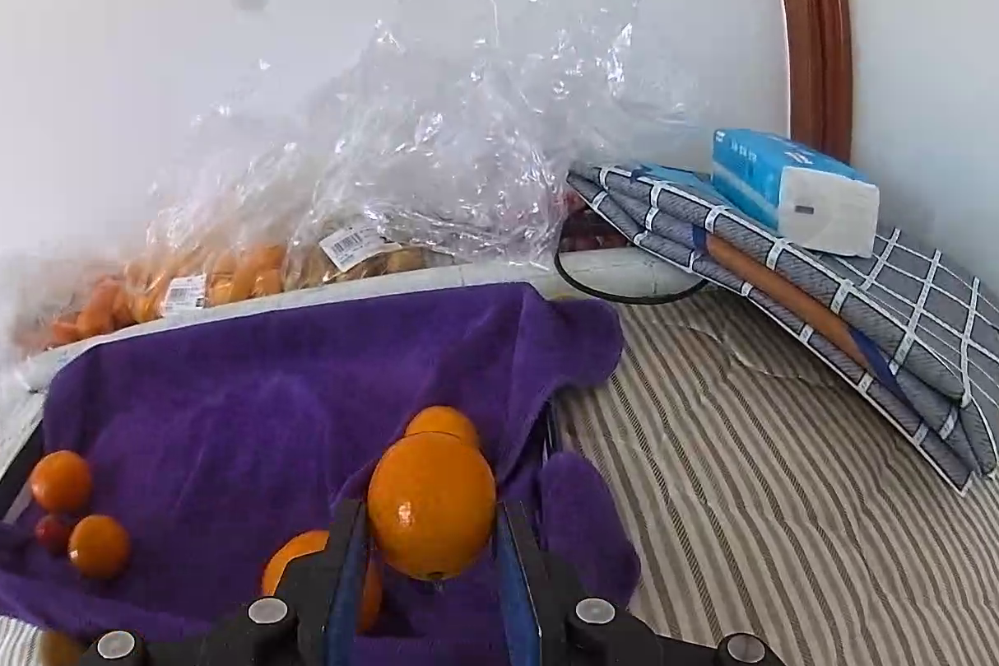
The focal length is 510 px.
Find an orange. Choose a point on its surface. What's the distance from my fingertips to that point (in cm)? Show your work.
Where the fingertips would meet: pixel (434, 522), depth ≈ 12.9 cm
Orange: pixel (432, 488), depth ≈ 10.9 cm
Ahead = object depth − fingertip depth = 10.9 − 12.9 = -2.0 cm
Right of the fingertips ≈ -0.1 cm
Down from the fingertips ≈ -1.3 cm
Straight-line distance = √(ahead² + right² + down²) = √((-2.0)² + (-0.1)² + (-1.3)²) = 2.4 cm
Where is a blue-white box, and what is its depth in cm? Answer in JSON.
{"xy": [798, 191], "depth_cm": 24.5}
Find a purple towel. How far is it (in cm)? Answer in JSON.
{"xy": [222, 440], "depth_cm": 26.9}
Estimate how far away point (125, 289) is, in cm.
43.5
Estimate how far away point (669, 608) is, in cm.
15.7
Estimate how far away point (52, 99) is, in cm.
35.5
